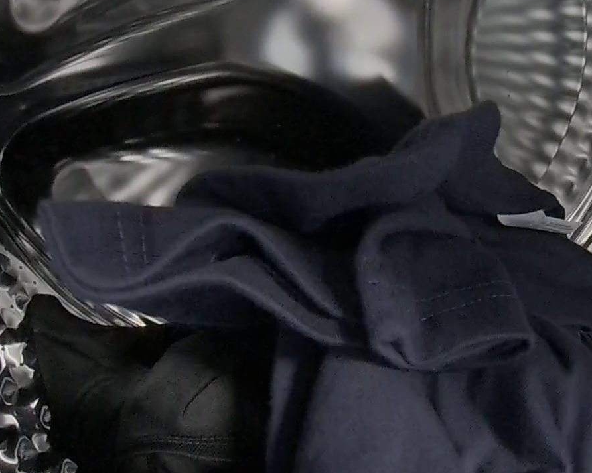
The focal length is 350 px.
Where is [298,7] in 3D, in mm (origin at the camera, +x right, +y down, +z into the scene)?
(-6, -114, 165)

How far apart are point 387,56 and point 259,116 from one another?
0.242 ft

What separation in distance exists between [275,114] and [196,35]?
5.9cm

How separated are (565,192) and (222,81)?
0.836ft

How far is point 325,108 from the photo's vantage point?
18.7 cm

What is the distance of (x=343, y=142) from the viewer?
19.5cm

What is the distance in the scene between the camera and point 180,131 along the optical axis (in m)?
0.21

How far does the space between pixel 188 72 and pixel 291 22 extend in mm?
58

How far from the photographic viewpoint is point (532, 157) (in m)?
0.22

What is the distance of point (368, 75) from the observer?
179 mm

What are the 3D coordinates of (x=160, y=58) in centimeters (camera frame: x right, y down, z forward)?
(-7.6, -9.5, 18.5)

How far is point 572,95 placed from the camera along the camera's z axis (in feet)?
0.67

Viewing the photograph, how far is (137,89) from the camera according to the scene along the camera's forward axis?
19.4 cm

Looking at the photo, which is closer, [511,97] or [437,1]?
[437,1]

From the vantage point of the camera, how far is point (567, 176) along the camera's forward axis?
0.22 m

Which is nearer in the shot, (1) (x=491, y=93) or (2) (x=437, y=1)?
(2) (x=437, y=1)

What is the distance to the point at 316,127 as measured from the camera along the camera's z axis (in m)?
0.19

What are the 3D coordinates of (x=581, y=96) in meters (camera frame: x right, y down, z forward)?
(0.204, -0.124, 0.203)

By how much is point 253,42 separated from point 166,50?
0.153ft

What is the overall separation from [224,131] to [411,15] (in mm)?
115
